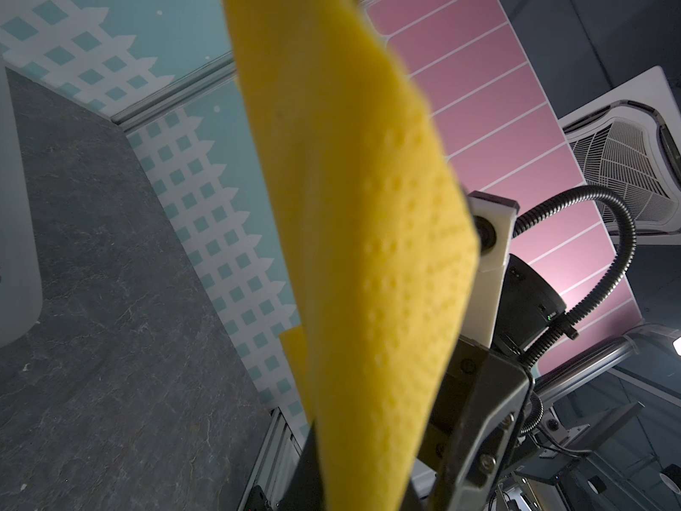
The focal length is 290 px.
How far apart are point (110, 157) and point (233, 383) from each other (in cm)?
47.6

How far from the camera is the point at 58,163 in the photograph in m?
0.436

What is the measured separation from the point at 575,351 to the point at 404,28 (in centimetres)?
86.7

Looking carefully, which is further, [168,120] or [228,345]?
[168,120]

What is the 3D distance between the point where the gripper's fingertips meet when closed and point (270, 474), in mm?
594

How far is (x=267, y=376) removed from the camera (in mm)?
715

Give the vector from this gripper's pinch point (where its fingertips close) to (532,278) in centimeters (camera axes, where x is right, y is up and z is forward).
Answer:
(14.5, 3.2, 11.9)

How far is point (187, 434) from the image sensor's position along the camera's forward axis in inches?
16.89

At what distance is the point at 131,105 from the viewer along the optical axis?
2.147 feet

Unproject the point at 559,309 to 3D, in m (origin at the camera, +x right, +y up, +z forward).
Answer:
(0.157, -0.036, 0.200)

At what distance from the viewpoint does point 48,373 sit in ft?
0.992

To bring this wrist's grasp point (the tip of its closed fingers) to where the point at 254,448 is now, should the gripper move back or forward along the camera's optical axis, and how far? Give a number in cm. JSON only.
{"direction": "back", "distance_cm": 1.9}

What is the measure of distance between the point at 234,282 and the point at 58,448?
438mm

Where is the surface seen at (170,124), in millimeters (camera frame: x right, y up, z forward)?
(-407, 296, 693)

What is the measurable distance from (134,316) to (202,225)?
308 millimetres

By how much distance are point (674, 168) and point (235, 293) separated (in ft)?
7.239

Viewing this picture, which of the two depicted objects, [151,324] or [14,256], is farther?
[151,324]

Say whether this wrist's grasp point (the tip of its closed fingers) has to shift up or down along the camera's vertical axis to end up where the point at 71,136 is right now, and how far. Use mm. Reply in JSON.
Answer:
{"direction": "up", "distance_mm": 233}

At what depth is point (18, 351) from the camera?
28.7 centimetres

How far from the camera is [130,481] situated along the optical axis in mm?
328

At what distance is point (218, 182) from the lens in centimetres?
69.7

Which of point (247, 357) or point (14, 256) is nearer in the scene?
point (14, 256)

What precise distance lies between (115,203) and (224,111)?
1.049 ft

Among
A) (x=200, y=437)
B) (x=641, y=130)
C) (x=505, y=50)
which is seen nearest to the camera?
(x=200, y=437)

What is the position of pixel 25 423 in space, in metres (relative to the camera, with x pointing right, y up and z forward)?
(-0.279, -0.139, 0.268)

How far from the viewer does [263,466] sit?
55.3 cm

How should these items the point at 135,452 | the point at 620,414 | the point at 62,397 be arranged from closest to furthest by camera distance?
the point at 62,397
the point at 135,452
the point at 620,414
